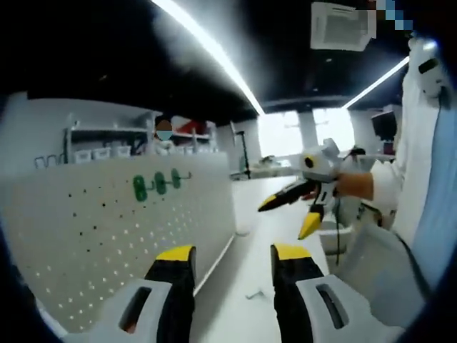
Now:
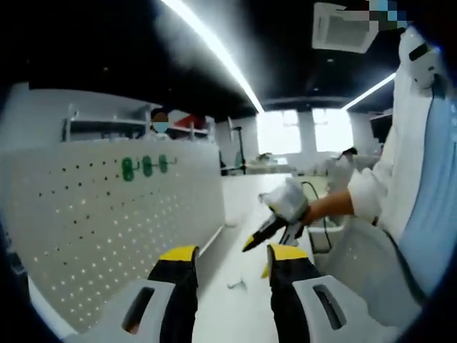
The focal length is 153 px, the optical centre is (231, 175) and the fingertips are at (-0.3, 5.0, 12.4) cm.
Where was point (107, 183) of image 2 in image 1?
[119, 203]
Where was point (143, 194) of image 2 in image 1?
[157, 211]
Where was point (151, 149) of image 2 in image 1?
[161, 164]
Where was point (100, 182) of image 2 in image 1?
[111, 203]
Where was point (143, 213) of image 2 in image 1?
[158, 230]
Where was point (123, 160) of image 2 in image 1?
[134, 178]
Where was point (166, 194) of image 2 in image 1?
[181, 210]
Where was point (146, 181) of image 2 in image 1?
[159, 198]
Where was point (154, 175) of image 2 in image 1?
[168, 192]
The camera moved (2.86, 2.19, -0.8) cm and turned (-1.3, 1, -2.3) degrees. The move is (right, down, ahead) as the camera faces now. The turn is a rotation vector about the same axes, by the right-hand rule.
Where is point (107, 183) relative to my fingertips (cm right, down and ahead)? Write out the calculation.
Match in image 1: (119, 203)
Lens distortion: too large to triangulate
Estimated depth ≈ 19.3 cm
Right of the camera ≈ -20.8 cm
Down from the camera ≈ 1.3 cm
Offset = (right, down, depth) - fingertips = (-20.8, 1.3, 19.3) - (-0.3, 5.0, 12.4) = (-20.5, -3.7, 6.9) cm
Between the fingers? no
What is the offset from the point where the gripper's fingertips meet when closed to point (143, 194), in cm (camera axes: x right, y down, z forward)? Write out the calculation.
Match in image 1: (157, 211)
Lens distortion: too large to triangulate
Estimated depth ≈ 27.4 cm
Right of the camera ≈ -17.9 cm
Down from the camera ≈ 3.8 cm
Offset = (right, down, depth) - fingertips = (-17.9, 3.8, 27.4) - (-0.3, 5.0, 12.4) = (-17.6, -1.2, 15.0) cm
Between the fingers? no
